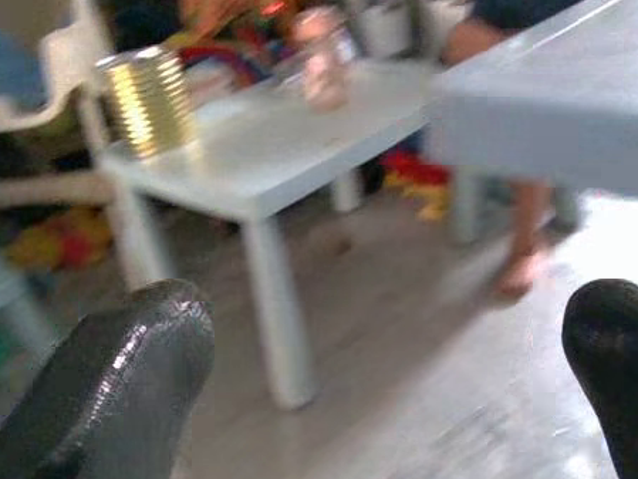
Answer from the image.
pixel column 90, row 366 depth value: 0.070 m
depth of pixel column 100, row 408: 0.064 m
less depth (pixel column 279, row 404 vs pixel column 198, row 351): pixel column 198, row 351
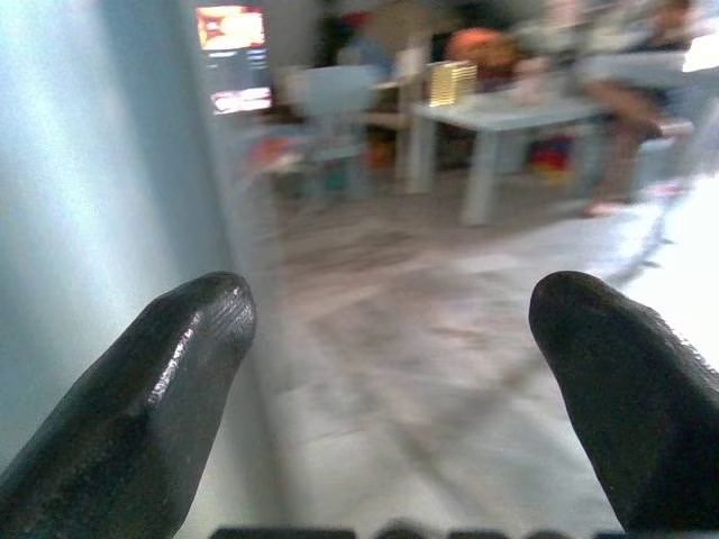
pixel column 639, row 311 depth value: 0.078 m
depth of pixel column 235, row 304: 0.090 m
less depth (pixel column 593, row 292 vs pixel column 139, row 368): pixel column 139, row 368
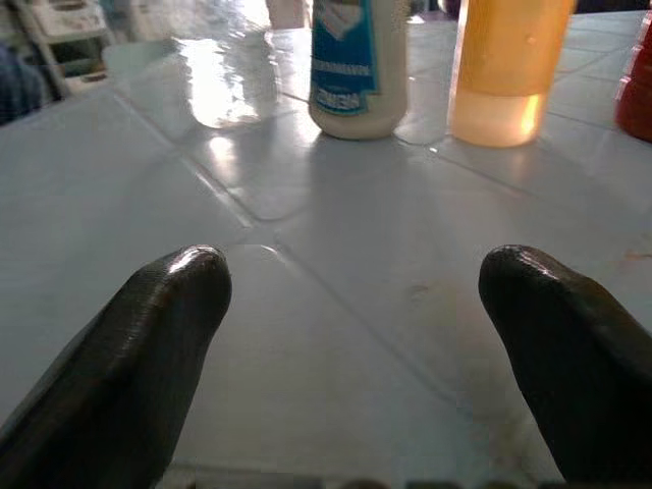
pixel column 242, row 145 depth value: 0.246 m
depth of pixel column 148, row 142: 0.256 m
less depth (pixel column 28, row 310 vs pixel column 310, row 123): pixel column 28, row 310
